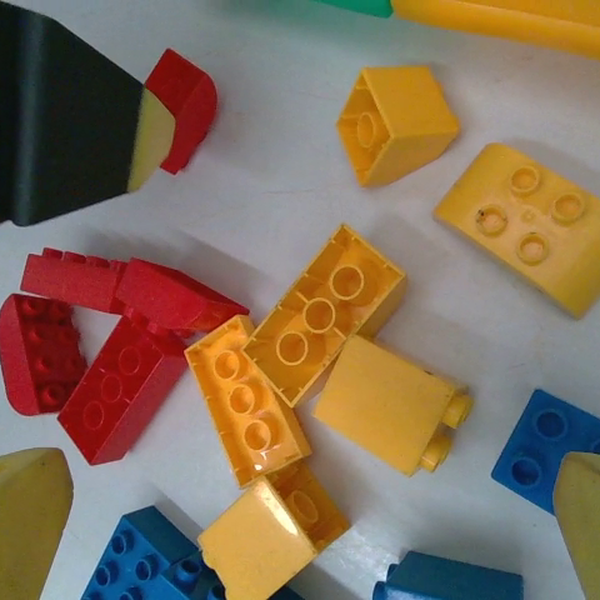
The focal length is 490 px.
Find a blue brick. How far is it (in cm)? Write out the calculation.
Pixel: (421, 578)
Opposite edges: (388, 575), (519, 575)
Apparent size = 519 - 388 = 131 px
Actual size ≈ 4.5 cm
Depth = focal length * actual size / apparent size = 490 * 4.5 / 131 = 16.8 cm
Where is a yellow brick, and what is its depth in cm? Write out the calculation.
Pixel: (554, 231)
Opposite edges: (511, 267), (572, 182)
Apparent size = sqrt((572 - 511)^2 + (267 - 182)^2) = 105 px
Actual size ≈ 3.2 cm
Depth = focal length * actual size / apparent size = 490 * 3.2 / 105 = 14.9 cm
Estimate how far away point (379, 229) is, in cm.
19.9
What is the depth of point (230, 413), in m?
0.21
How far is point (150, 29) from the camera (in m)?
0.27
